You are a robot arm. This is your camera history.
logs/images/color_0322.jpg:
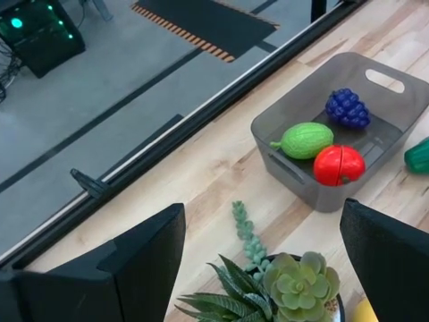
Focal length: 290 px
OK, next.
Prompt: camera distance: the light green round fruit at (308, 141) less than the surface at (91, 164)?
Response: Yes.

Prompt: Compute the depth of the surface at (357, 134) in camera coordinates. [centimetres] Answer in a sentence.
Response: The camera is separated from the surface at (357, 134) by 40.3 cm.

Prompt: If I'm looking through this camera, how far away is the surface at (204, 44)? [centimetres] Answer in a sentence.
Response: The distance from the camera to the surface at (204, 44) comes out to 217.6 cm.

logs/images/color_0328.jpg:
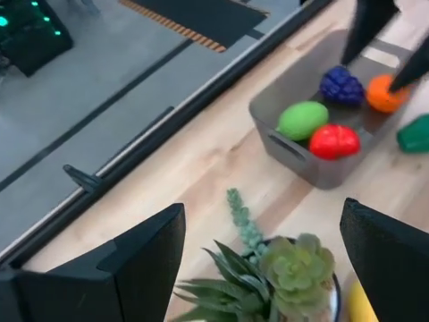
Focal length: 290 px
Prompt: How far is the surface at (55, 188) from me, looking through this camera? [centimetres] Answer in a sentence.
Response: The distance from the camera to the surface at (55, 188) comes out to 169.4 cm.

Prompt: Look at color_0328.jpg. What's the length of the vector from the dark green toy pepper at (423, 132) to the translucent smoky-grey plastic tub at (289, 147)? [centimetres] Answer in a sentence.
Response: The distance from the dark green toy pepper at (423, 132) to the translucent smoky-grey plastic tub at (289, 147) is 15.7 cm.

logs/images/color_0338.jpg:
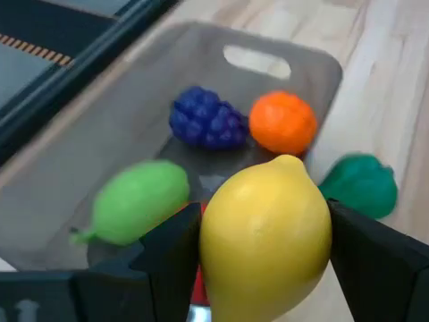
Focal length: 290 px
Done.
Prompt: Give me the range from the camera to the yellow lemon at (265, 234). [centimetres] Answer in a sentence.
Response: In this image, the depth of the yellow lemon at (265, 234) is roughly 8.0 cm.

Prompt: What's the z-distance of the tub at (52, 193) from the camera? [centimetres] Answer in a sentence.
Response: From the viewpoint of this photo, the tub at (52, 193) is 25.5 cm away.

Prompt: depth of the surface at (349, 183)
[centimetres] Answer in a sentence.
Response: The camera is separated from the surface at (349, 183) by 17.7 cm.

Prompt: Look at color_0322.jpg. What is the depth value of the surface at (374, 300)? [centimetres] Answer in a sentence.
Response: The distance from the camera to the surface at (374, 300) is 8.1 cm.

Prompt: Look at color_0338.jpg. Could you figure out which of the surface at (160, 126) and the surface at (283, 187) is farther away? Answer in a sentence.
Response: Given the surface at (160, 126) and the surface at (283, 187), the farther one from the lens is the surface at (160, 126).

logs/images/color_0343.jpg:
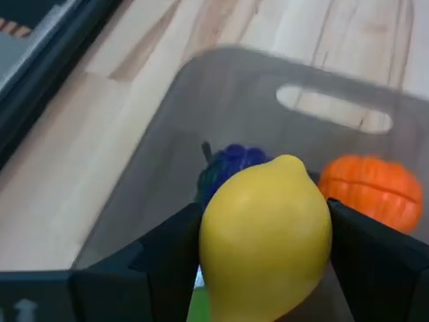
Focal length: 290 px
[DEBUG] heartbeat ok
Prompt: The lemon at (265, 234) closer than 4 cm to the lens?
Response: No.

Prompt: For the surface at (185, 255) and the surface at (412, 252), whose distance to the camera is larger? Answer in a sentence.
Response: From the camera's viewpoint, the farther of the surface at (185, 255) and the surface at (412, 252) is the surface at (185, 255).

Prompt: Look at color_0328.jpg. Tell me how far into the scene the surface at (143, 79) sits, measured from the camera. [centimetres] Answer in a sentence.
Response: The distance from the camera to the surface at (143, 79) comes out to 202.6 cm.

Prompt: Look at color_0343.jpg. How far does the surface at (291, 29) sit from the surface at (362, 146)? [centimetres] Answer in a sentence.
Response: The Euclidean distance from the surface at (362, 146) to the surface at (291, 29) measures 11.8 cm.

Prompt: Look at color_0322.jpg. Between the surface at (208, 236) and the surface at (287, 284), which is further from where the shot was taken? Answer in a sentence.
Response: Checking the surface at (287, 284) against the surface at (208, 236), the farther from the camera turns out to be the surface at (208, 236).

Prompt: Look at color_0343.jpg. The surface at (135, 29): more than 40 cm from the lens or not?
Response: No.

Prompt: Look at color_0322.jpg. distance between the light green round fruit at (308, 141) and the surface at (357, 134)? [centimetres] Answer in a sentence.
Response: The estimated distance from the surface at (357, 134) to the light green round fruit at (308, 141) is 9.3 cm.

